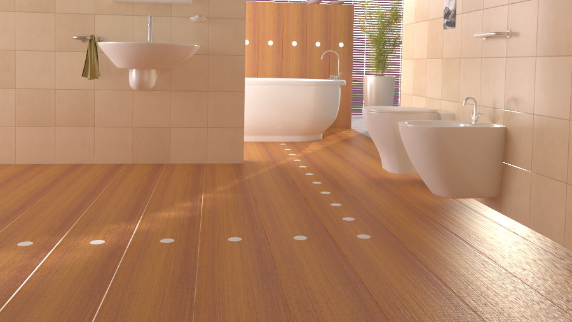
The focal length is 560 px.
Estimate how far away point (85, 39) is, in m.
3.81
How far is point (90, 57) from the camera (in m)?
3.80
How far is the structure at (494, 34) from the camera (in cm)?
295.7
